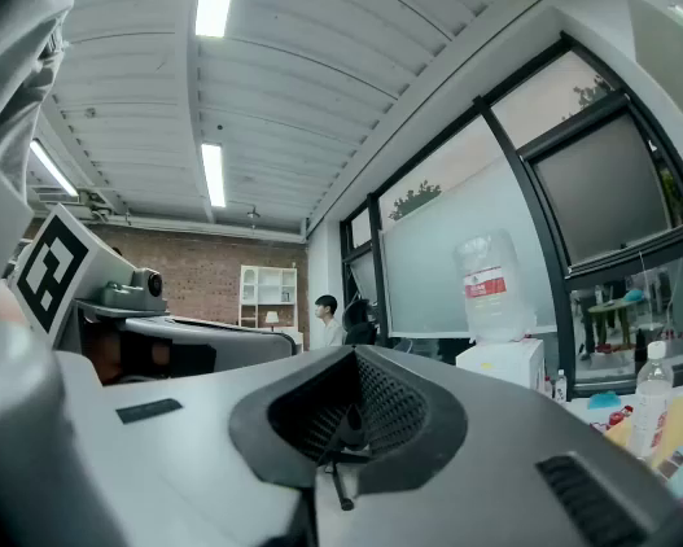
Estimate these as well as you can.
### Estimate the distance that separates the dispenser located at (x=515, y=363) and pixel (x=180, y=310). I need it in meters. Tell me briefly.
roughly 4.07 m

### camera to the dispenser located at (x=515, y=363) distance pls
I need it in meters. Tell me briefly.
Depth: 0.49 m.

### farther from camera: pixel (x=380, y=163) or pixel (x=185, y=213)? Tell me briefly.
My answer is pixel (x=185, y=213).

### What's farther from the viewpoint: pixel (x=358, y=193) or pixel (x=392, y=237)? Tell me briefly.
Pixel (x=358, y=193) is the more distant one.

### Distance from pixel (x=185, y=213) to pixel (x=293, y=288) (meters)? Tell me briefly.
roughly 2.37 m

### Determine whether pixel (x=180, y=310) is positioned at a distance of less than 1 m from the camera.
no

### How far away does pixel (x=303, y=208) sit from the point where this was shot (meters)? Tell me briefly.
Pixel (x=303, y=208) sits about 3.32 m away.

